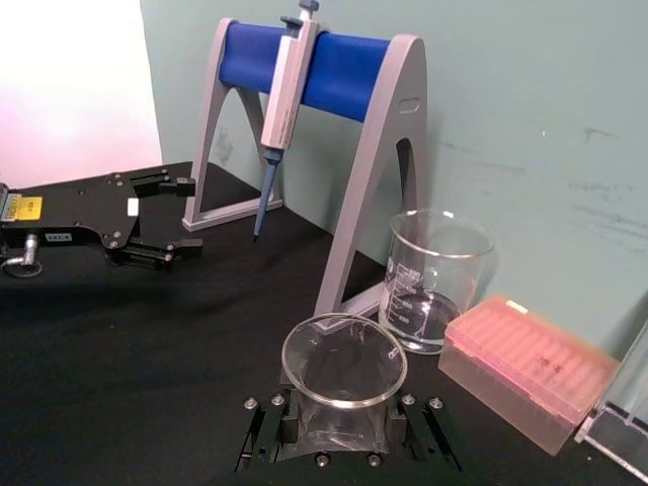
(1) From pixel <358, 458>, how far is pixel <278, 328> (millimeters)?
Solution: 311
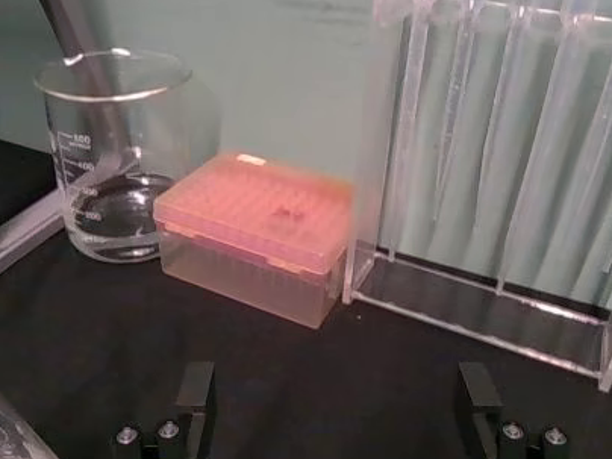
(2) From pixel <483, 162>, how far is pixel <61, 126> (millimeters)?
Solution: 249
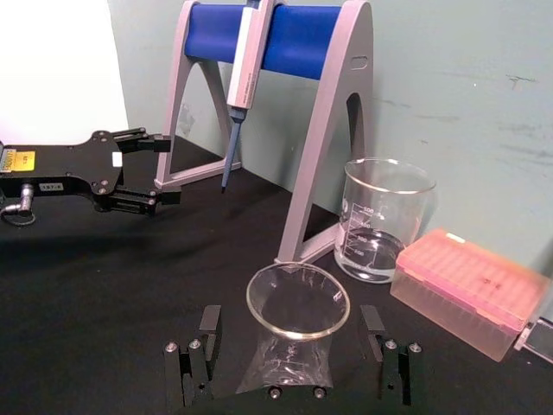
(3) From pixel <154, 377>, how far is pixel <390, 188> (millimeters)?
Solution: 308
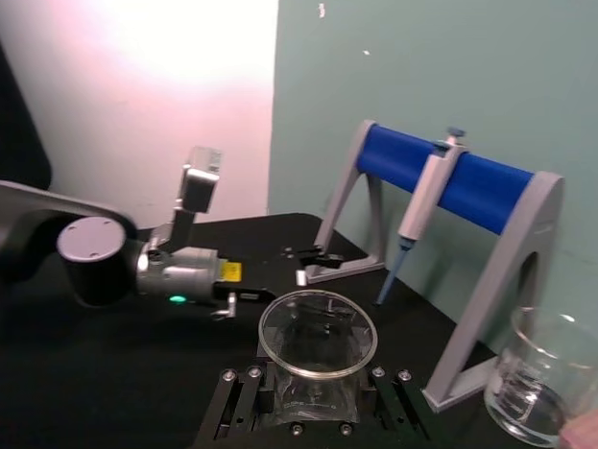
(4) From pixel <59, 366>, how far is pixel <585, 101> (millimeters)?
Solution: 652
